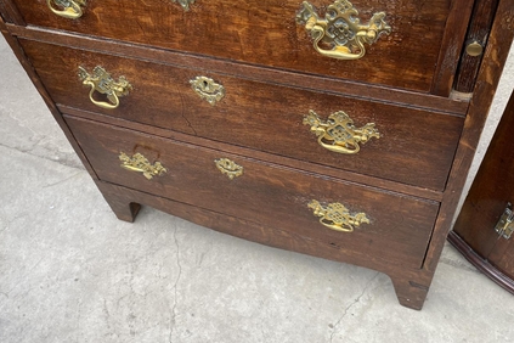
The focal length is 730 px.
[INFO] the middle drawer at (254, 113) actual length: 70.5 cm
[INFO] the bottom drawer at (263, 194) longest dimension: 70.0 cm
